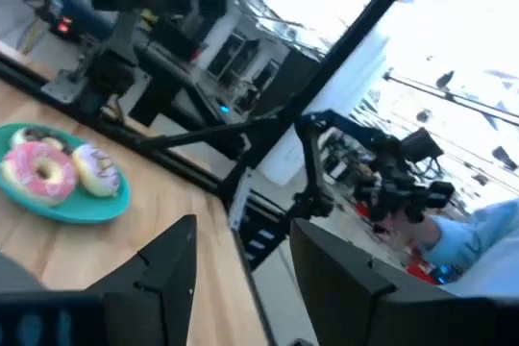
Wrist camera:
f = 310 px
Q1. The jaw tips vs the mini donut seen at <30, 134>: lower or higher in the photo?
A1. lower

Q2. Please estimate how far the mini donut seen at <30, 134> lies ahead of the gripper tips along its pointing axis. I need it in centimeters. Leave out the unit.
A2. 31.6

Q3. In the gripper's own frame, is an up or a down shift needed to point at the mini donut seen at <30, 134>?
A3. down

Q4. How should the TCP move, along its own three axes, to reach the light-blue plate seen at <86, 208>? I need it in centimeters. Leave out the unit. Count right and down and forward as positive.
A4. (-18.7, 12.2, 27.1)

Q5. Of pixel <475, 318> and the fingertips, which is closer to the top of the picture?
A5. the fingertips

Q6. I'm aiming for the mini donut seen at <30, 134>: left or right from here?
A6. left

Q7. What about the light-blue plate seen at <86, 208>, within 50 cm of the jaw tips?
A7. yep

